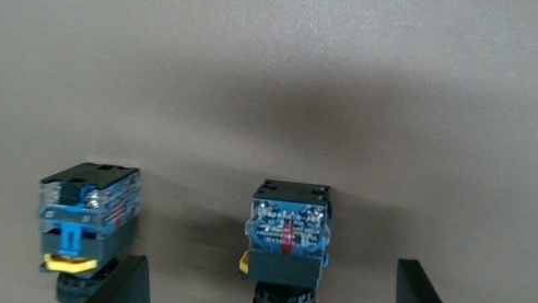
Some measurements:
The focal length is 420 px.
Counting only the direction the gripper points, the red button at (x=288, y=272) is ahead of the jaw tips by 19 mm.
